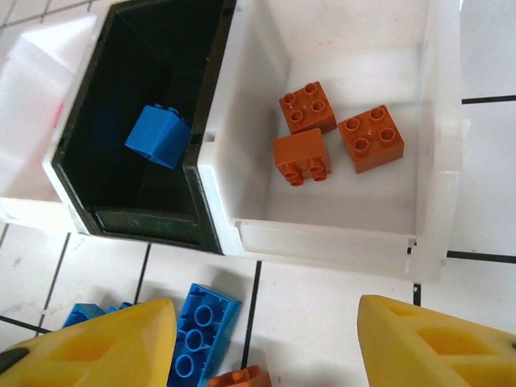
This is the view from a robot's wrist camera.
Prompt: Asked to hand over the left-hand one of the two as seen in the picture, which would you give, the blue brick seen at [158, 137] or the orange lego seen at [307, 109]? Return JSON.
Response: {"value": "the blue brick"}

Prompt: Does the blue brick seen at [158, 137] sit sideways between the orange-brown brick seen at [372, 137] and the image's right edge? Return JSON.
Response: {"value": "no"}

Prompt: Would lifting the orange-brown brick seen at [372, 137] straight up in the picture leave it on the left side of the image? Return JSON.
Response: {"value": "no"}

